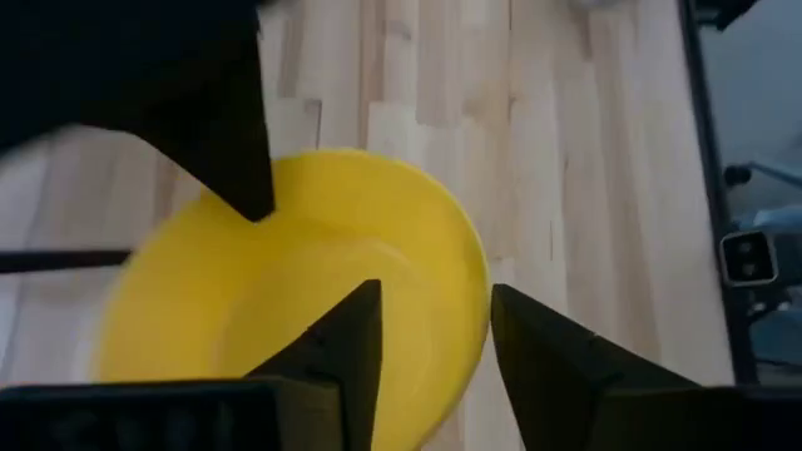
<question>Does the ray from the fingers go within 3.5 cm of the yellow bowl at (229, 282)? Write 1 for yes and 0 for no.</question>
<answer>0</answer>
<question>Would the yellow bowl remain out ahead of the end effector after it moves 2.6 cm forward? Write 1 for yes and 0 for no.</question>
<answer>1</answer>
